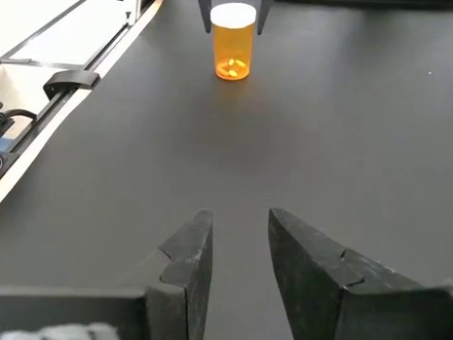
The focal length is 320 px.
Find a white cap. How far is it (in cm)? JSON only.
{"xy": [233, 15], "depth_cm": 31.3}
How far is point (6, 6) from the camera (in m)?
2.349
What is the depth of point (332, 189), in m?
0.240
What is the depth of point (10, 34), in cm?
230.6
